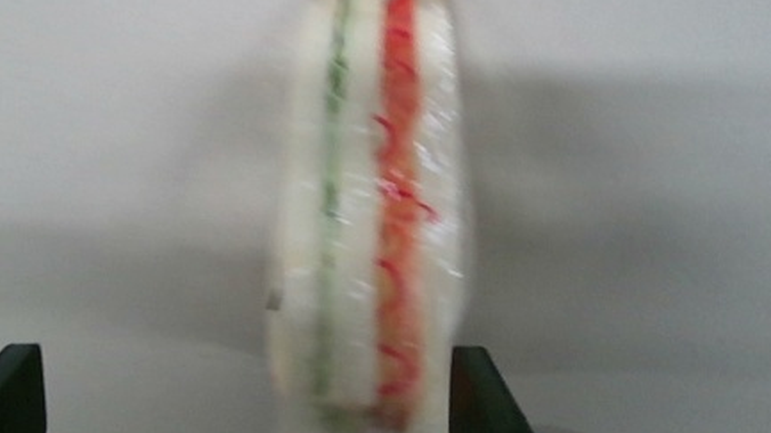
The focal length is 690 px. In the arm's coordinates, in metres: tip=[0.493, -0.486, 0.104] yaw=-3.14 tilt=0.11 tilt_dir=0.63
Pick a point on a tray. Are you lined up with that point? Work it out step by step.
Tray: at (88, 54)
Where the gripper would land: (268, 301)
Gap right in the picture ≈ -0.075 m
Gap up in the picture ≈ 0.060 m
Picture right, in the arm's axes = (cos(yaw), sin(yaw)) = (cos(-3.14), sin(-3.14)) = (-1.000, -0.002)
Picture up, in the arm's axes = (-sin(yaw), cos(yaw)) = (0.002, -1.000)
Move = gap right * picture right + gap up * picture up = -0.075 * (-1.000, -0.002) + 0.060 * (0.002, -1.000) = (0.075, -0.060) m
Target = tip + move = (0.493, -0.486) + (0.075, -0.060) = (0.568, -0.546) m
Length of the move = sqrt(0.075^2 + (-0.060)^2) = 0.096 m
Lined up (within 0.02 m)? 0.096 >= 0.02, so no
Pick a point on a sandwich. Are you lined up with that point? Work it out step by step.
Sandwich: at (367, 234)
Where the gripper would land: (268, 301)
Gap right in the picture ≈ 0.027 m
Gap up in the picture ≈ 0.020 m
Picture right, in the arm's axes = (cos(yaw), sin(yaw)) = (cos(-3.14), sin(-3.14)) = (-1.000, -0.002)
Picture up, in the arm's axes = (-sin(yaw), cos(yaw)) = (0.002, -1.000)
Move = gap right * picture right + gap up * picture up = 0.027 * (-1.000, -0.002) + 0.020 * (0.002, -1.000) = (-0.027, -0.020) m
Target = tip + move = (0.493, -0.486) + (-0.027, -0.020) = (0.466, -0.506) m
Length of the move = sqrt((-0.027)^2 + (-0.020)^2) = 0.034 m
Lined up (within 0.02 m)? 0.034 >= 0.02, so no
